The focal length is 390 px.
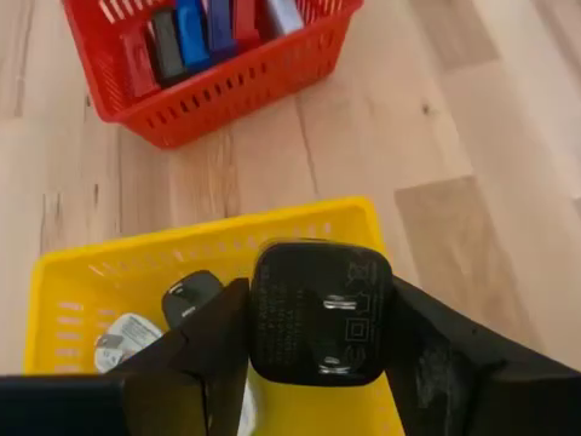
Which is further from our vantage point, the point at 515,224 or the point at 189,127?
the point at 189,127

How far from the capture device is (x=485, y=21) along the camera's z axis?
0.865 ft

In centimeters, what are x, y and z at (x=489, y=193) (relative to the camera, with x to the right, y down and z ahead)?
(11.0, -1.4, 21.9)

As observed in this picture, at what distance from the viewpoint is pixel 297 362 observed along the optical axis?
3.41 inches

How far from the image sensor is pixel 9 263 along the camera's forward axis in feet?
0.779

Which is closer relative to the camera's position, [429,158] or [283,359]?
[283,359]

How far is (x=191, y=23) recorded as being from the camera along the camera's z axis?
24.4 cm

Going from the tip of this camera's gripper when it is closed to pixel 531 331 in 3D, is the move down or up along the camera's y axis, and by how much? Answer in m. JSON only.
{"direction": "down", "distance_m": 0.035}

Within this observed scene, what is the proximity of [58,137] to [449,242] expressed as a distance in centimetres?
26.5

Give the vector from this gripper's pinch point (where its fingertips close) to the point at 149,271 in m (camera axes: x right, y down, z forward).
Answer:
(-0.075, 0.006, 0.078)

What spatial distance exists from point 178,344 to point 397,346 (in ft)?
0.154

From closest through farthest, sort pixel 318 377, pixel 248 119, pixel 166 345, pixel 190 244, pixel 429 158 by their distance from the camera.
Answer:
pixel 166 345 < pixel 318 377 < pixel 190 244 < pixel 429 158 < pixel 248 119

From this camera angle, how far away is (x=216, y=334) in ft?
0.228

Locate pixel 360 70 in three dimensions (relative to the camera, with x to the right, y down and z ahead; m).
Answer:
(0.046, -0.097, 0.261)

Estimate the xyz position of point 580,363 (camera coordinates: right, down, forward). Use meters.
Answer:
(0.135, 0.068, 0.183)

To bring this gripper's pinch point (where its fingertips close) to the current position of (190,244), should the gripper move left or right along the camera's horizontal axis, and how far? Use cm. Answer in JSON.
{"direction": "left", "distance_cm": 5.1}

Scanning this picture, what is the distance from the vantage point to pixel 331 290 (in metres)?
0.088

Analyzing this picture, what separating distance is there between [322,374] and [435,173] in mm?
171

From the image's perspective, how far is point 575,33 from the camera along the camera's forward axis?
0.252 m

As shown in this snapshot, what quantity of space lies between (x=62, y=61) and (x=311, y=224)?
0.259 m

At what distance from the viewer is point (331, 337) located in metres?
0.087

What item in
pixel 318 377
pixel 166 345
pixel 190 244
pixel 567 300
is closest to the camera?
pixel 166 345

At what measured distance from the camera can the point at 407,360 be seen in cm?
8.1

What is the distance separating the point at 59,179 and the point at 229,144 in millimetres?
117

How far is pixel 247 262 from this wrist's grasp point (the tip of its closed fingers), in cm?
8.5

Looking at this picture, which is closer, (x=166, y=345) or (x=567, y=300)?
(x=166, y=345)
